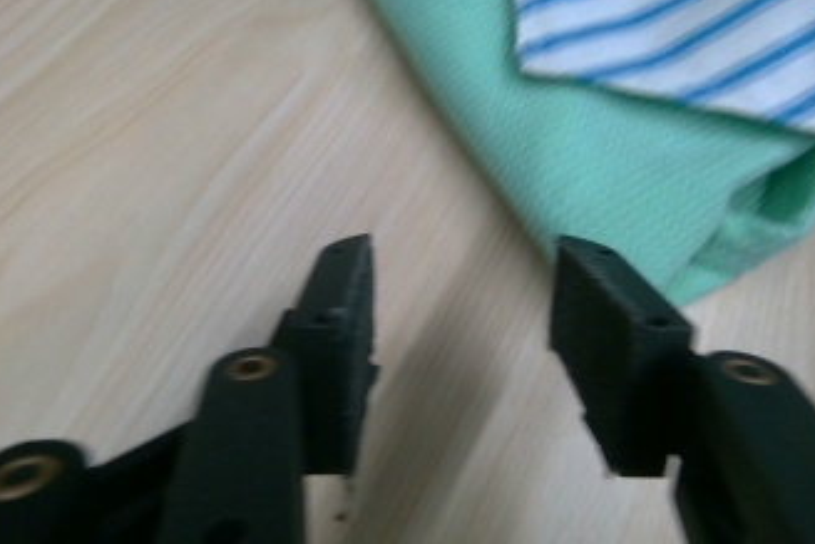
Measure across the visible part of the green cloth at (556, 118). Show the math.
Real size: about 12.4 cm
Opposite edges: (386, 23), (783, 246)
Size in pixels = sqrt((783 - 386)^2 + (246 - 23)^2) = 455 px
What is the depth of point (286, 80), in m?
0.153
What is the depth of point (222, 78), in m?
0.152
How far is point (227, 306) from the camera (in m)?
0.127
